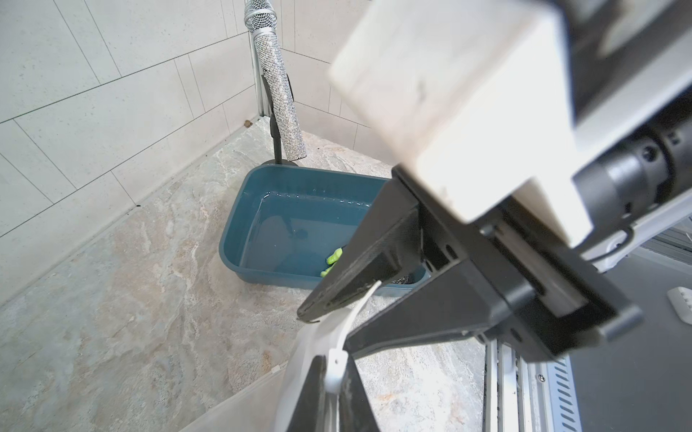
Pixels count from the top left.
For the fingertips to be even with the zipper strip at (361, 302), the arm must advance 1 in.
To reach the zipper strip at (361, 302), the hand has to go right.
